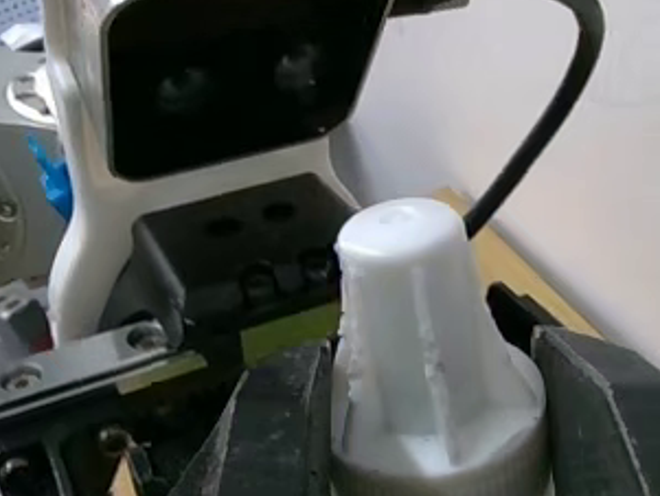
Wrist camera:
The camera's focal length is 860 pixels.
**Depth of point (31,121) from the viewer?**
21.3 centimeters from the camera.

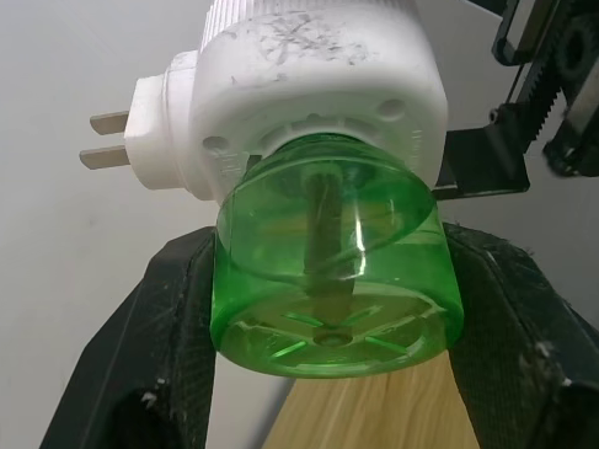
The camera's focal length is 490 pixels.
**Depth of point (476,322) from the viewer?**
7.6 centimeters from the camera.

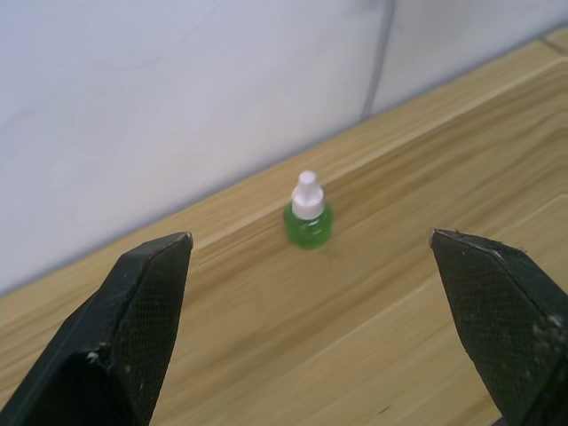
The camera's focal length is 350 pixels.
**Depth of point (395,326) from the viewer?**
27.0 centimeters from the camera.

